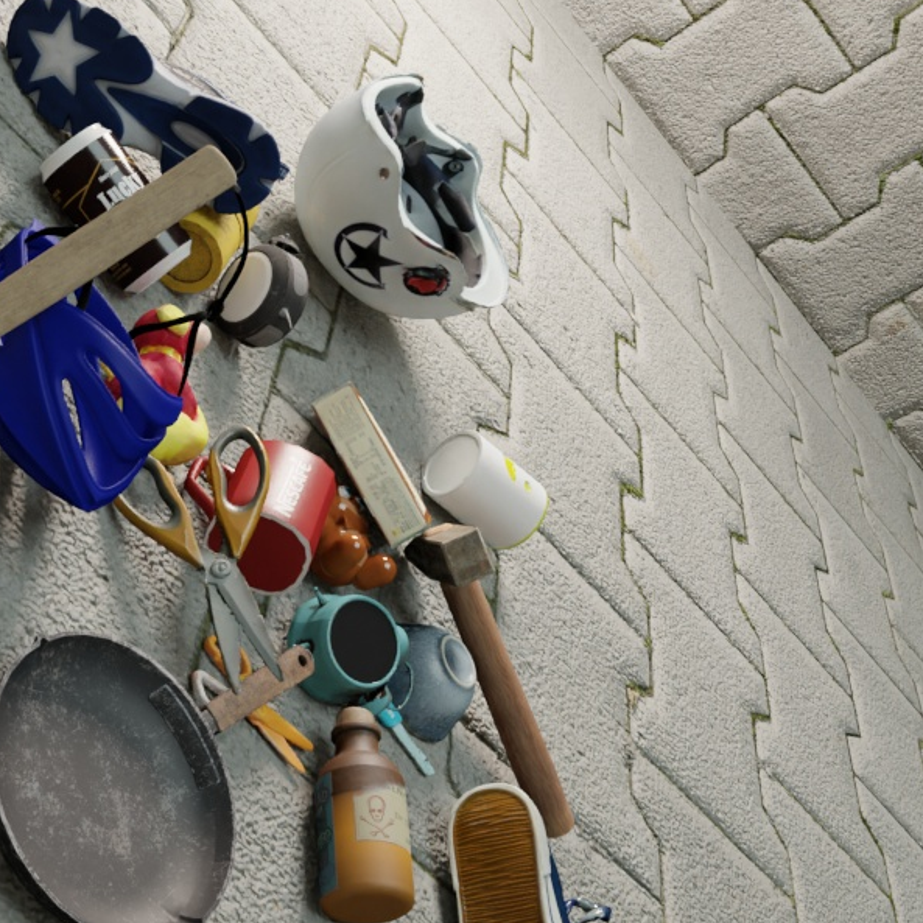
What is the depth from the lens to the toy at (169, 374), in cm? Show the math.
Edges: (172, 304), (172, 466)
Real size across the line of sight ≈ 12.7 cm
Size in pixels = 466 − 304 = 162 px
Focal length ≈ 1430 px
Depth = focal length × real size ÷ size in pixels = 1430 × 12.7 ÷ 162 = 112.1 cm
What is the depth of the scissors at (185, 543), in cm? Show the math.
Edges: (145, 458), (282, 675)
Real size across the line of sight ≈ 18.5 cm
Size in pixels = √((282 − 145)² + (675 − 458)²) = 257 px
Depth = focal length × real size ÷ size in pixels = 1430 × 18.5 ÷ 257 = 102.9 cm
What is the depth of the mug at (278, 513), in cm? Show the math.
Edges: (303, 447), (248, 585)
Real size across the line of sight ≈ 11.7 cm
Size in pixels = √((303 − 248)² + (585 − 447)²) = 149 px
Depth = focal length × real size ÷ size in pixels = 1430 × 11.7 ÷ 149 = 112.3 cm
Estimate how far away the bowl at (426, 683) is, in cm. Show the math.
Edges: (431, 625), (431, 742)
Real size across the line of sight ≈ 10.2 cm
Size in pixels = 742 − 625 = 117 px
Depth = focal length × real size ÷ size in pixels = 1430 × 10.2 ÷ 117 = 124.7 cm
